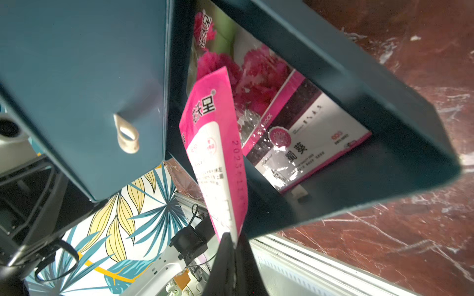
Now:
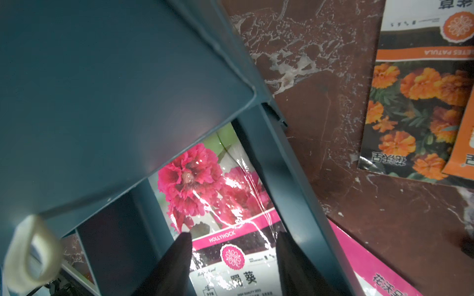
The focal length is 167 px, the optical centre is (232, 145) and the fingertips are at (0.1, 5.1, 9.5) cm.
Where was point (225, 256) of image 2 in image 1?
[274, 140]
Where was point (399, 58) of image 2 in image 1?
out of view
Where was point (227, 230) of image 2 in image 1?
[264, 116]
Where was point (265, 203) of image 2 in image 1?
[284, 70]
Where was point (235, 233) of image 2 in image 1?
[271, 115]
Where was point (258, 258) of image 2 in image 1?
[299, 126]
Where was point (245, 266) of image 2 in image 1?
[292, 140]
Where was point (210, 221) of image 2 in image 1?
[250, 116]
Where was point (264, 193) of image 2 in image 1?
[279, 61]
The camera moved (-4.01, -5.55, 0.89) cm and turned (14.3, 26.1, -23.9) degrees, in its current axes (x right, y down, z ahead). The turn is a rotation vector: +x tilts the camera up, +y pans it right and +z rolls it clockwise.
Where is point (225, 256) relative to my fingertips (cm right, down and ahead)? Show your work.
Same point in image 1: (274, 140)
Lens distortion: small, but non-square pixels can throw off triangulation
Depth ≈ 15.4 cm
Right of the camera ≈ -0.7 cm
Down from the camera ≈ 9.6 cm
From the fingertips = (right, down, depth) - fingertips = (-0.7, 9.6, 15.4) - (0.1, 5.1, 9.5) = (-0.8, 4.5, 5.9) cm
Between the fingers? no
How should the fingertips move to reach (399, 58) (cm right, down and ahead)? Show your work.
Same point in image 1: out of view, so can't triangulate
Depth ≈ 16.2 cm
Right of the camera ≈ 16.2 cm
Down from the camera ≈ -8.0 cm
From the fingertips = (right, down, depth) - fingertips = (16.2, -8.0, 16.2) - (0.1, 5.1, 9.5) = (16.1, -13.1, 6.7) cm
Between the fingers? no
